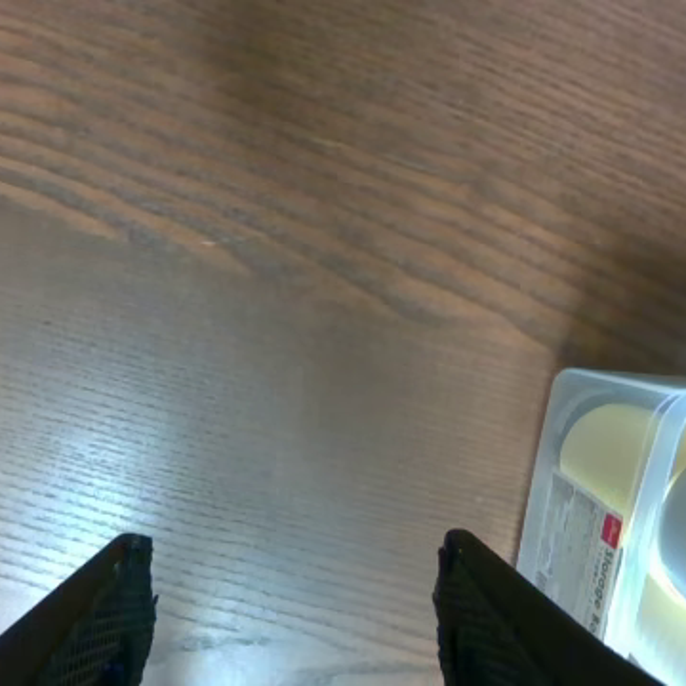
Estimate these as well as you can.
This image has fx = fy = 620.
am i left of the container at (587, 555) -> yes
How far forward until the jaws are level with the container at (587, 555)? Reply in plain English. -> In the pointing direction, the distance still to close between the jaws and the container at (587, 555) is 12.6 centimetres.
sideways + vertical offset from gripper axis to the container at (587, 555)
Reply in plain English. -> The sideways and vertical offset from the gripper's axis to the container at (587, 555) is 13.2 centimetres to the right and 12.5 centimetres down.
